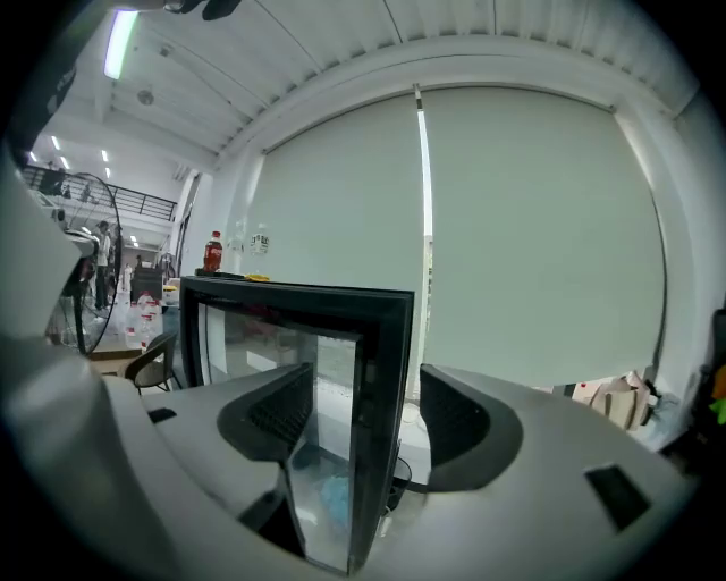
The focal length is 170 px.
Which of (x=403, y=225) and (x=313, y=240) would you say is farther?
(x=313, y=240)

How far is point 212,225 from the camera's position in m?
1.564

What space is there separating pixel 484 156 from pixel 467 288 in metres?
0.742

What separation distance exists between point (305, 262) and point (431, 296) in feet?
2.771

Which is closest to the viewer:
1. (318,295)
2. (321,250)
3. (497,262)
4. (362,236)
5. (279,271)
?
(318,295)

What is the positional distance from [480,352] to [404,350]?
80.5cm

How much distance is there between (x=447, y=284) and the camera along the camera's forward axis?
77.0cm

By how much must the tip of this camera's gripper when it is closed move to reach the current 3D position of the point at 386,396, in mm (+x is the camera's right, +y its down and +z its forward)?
(21, 30, 7)

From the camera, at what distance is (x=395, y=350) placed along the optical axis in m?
0.117

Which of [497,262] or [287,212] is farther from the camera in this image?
[287,212]

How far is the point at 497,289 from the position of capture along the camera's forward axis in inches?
26.58

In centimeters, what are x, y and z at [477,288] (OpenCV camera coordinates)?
(50.3, 2.0, 71.4)

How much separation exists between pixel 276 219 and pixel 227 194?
88.8 centimetres

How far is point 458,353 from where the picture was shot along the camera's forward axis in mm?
727

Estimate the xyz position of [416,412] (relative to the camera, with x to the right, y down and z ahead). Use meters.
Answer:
(0.264, 0.688, 0.777)

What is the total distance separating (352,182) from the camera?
1.028 m

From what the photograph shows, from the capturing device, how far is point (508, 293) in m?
0.652

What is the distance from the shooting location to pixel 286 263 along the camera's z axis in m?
1.235

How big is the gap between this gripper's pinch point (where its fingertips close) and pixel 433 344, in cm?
78.4

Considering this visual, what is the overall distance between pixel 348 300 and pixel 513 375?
3.133ft

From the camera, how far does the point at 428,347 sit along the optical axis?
0.788m

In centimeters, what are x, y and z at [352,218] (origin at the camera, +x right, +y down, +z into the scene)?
(-9.5, -40.5, 101.1)

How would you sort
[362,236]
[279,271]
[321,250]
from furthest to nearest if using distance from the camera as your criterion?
[279,271] → [321,250] → [362,236]

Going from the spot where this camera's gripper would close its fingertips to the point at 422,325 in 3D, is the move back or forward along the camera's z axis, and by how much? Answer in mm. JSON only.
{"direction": "forward", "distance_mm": 698}

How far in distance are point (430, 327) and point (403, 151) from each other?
3.395 feet

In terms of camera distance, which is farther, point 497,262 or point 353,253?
point 353,253

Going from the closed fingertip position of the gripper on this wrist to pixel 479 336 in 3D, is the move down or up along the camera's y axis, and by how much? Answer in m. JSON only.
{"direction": "down", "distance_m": 0.188}
